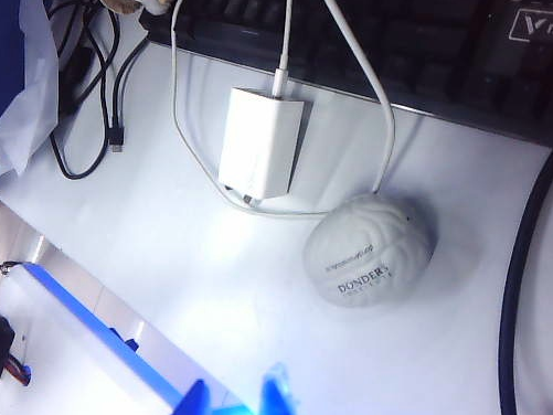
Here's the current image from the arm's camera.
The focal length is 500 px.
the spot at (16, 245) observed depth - 218.6 centimeters
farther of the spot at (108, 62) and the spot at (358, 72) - the spot at (108, 62)
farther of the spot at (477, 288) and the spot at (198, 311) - the spot at (198, 311)
